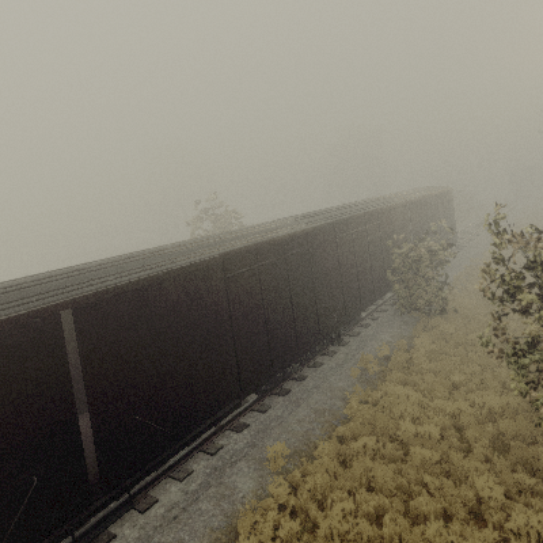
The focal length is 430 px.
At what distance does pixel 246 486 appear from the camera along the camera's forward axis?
10.0 meters

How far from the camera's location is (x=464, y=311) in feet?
63.2

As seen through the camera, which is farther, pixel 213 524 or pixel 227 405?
pixel 227 405

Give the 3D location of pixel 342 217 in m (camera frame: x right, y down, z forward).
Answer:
(2.54, -1.97, 15.51)

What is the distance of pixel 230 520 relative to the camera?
9.20m

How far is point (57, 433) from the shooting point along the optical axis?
723 cm

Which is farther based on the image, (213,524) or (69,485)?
(213,524)

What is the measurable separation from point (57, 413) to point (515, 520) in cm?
820

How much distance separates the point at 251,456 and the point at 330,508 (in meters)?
2.19

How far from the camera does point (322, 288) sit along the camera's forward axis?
14.3 meters

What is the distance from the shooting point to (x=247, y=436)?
11.6 meters

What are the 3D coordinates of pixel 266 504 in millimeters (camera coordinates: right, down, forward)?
(-112, 4730, 9554)

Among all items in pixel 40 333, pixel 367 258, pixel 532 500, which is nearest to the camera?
pixel 40 333

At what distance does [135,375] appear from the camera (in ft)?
27.6

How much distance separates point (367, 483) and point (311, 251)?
6.45 m

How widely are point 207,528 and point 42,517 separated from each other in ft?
10.4

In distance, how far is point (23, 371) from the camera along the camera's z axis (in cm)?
675

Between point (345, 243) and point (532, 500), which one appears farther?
point (345, 243)

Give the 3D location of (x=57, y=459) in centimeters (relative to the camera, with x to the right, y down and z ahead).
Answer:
(-341, 295, 724)

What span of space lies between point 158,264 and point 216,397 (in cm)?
336

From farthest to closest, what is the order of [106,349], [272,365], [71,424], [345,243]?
1. [345,243]
2. [272,365]
3. [106,349]
4. [71,424]

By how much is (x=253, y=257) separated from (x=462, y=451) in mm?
6794
